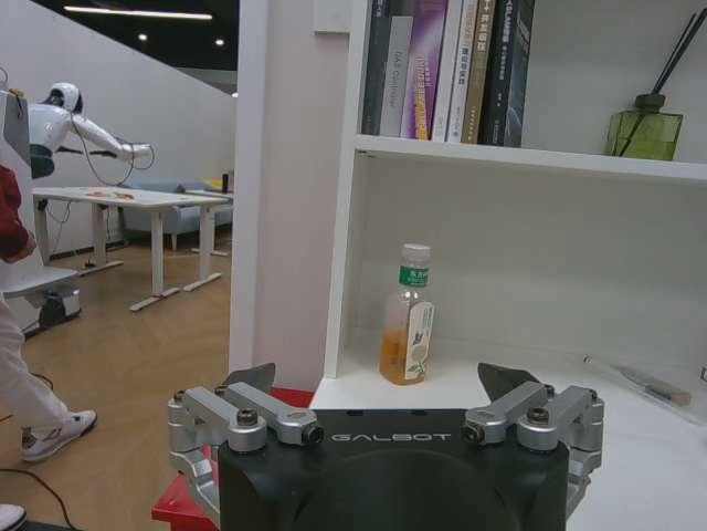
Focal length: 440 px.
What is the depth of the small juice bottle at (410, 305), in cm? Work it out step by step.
Real size: about 20.4 cm
Edges: (401, 384), (417, 245)
Size in the image = sqrt((417 - 401)^2 + (384 - 245)^2) = 140 px
Distance from the camera = focal length * real size / size in the image = 440 * 20.4 / 140 = 64.1 cm
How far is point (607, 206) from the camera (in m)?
0.764
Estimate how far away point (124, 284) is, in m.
3.608
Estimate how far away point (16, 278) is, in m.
2.338
